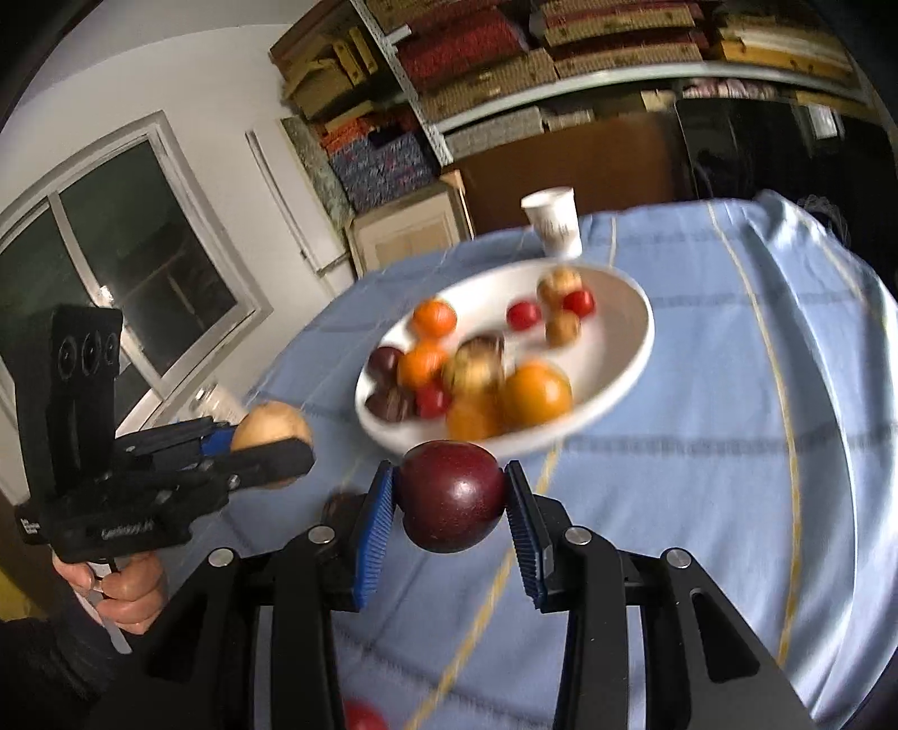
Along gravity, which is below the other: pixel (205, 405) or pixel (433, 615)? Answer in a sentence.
Of pixel (205, 405) and pixel (433, 615), pixel (433, 615) is lower.

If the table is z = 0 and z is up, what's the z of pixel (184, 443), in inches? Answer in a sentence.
Pixel (184, 443) is 4.9 in above the table.

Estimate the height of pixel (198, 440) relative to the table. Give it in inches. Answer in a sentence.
Measured up from the table, pixel (198, 440) is at 4.8 in.

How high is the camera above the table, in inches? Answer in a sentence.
The lens's height over the table is 7.0 in.

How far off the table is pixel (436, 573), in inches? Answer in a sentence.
Pixel (436, 573) is 0.0 in above the table.

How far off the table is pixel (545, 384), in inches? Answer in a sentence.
Relative to the table, the height of pixel (545, 384) is 2.5 in.

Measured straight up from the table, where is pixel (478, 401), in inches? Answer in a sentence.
Pixel (478, 401) is 1.7 in above the table.

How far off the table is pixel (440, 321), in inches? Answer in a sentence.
Pixel (440, 321) is 1.2 in above the table.

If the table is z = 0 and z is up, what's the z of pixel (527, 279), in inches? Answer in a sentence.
Measured up from the table, pixel (527, 279) is at 0.9 in.

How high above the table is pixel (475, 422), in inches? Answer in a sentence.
Relative to the table, the height of pixel (475, 422) is 1.5 in.

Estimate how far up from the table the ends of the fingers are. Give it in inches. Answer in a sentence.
To bring its tips level with the table, the hand must descend 3.0 in.

